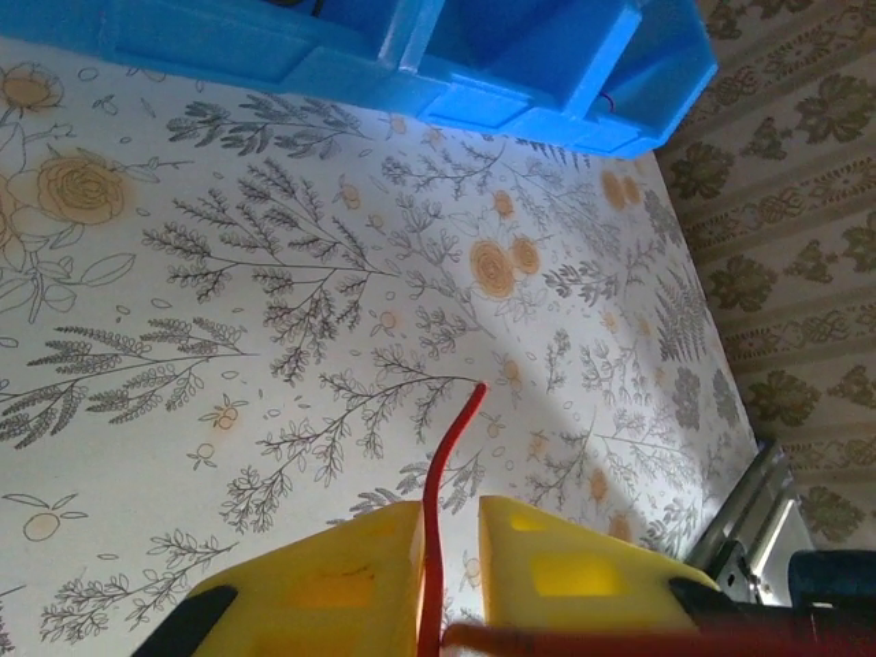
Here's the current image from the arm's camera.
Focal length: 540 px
Relative to the end effector, the blue bin at x=589, y=75 falls on the right.
With respect to the fingers, the wallpaper at x=263, y=290 is located on the left.
Measured from the camera, the wallpaper at x=263, y=290 is 230 mm away.
For the fingertips to be even with the blue bin at x=589, y=75, the arm must advance 295 mm.
